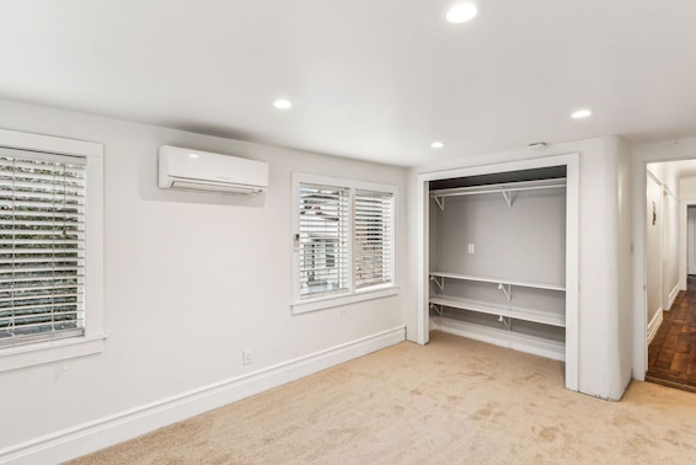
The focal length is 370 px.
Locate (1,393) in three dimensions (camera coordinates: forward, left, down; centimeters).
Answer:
(206, 201, 93)

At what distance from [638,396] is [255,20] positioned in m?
4.03

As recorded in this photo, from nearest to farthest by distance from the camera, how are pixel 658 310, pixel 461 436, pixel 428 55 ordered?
pixel 428 55, pixel 461 436, pixel 658 310

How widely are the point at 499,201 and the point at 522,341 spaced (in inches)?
67.6

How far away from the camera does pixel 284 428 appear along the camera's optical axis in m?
2.64

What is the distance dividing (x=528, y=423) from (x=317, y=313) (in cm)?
200

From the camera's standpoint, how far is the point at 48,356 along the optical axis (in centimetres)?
220

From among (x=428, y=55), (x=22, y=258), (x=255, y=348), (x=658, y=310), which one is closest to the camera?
(x=428, y=55)

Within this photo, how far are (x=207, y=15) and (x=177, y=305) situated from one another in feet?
6.93

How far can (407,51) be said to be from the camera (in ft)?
5.41

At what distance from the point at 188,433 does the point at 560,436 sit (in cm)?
259

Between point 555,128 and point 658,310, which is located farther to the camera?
point 658,310

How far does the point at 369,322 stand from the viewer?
432cm

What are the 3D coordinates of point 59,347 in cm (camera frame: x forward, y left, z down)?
(224, 181, 72)

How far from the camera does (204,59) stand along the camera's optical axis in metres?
1.70

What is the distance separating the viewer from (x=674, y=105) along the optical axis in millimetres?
2411

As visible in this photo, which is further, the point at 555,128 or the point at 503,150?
the point at 503,150

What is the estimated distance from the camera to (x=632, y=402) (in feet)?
10.3

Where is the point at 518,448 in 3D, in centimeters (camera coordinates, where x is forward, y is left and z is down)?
(245, -110, 140)

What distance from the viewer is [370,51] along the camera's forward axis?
1645 millimetres

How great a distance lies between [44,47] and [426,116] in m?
2.10

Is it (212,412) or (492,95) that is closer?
(492,95)

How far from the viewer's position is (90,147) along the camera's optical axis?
2383mm
